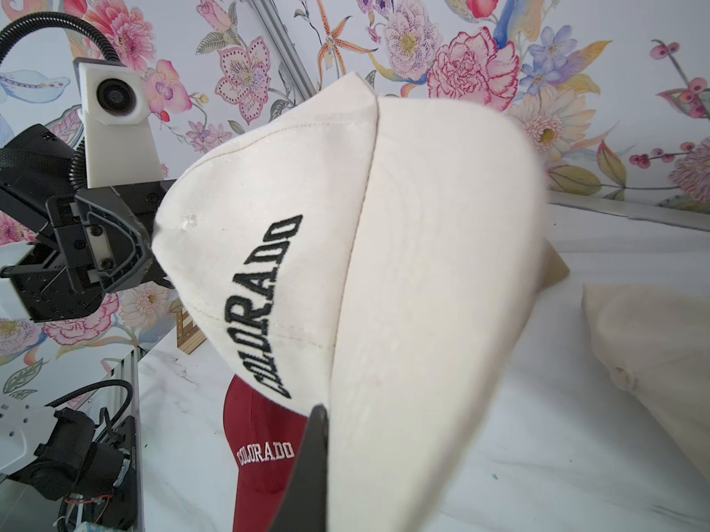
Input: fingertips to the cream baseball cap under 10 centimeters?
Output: yes
